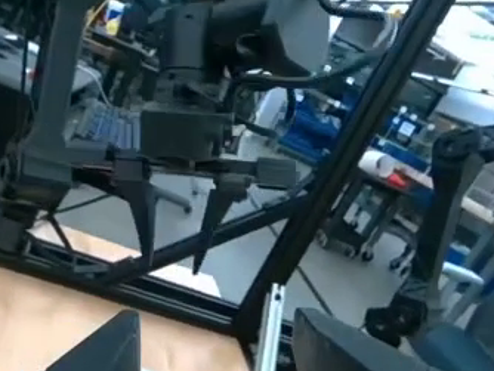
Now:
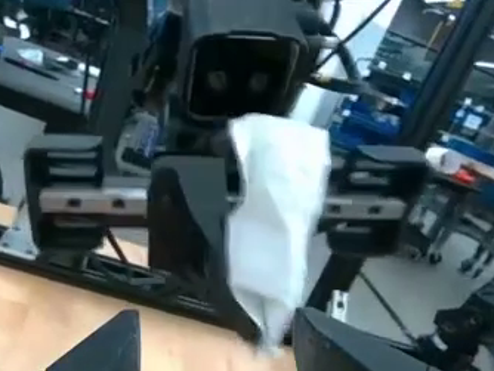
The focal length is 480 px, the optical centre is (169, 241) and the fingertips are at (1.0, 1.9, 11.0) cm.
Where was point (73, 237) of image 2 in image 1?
[18, 220]
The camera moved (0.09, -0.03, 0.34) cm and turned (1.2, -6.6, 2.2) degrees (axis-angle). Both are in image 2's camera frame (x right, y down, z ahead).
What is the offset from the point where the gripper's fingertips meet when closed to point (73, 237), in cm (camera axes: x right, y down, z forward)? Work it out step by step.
Match in image 1: (18, 220)
Lens distortion: small
Without the rotation = (18, 220) rotated by (-1.2, 6.6, -2.2) degrees = (76, 235)
Shift in x = 76 - 73 = 3 px, too small to triangulate
Depth ~ 23.3 cm
Right of the camera = (x - centre x) * depth / focal length = (73 - 169) * 23.3 / 480 = -4.7 cm
Down from the camera = (y - centre y) * depth / focal length = (237 - 241) * 23.3 / 480 = -0.2 cm
From the fingertips = (right, down, depth) - fingertips = (-4.7, -0.2, 23.3) - (1.0, 1.9, 11.0) = (-5.7, -2.1, 12.3) cm
If I closed now, would that point be between the fingertips? no
